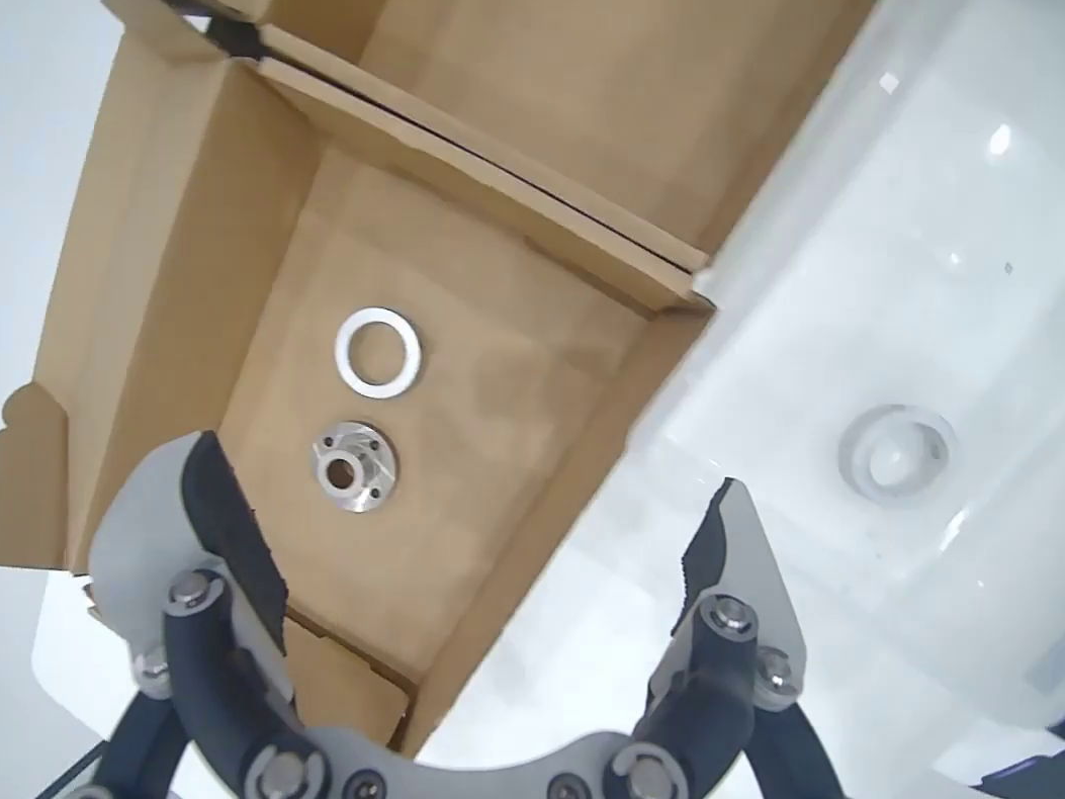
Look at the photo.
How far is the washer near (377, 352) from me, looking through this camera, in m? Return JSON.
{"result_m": 0.279}
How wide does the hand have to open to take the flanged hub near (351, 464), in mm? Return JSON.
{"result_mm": 47}
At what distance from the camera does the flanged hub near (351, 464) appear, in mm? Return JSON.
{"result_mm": 279}
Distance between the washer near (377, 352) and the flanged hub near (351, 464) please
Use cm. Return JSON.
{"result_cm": 6.6}
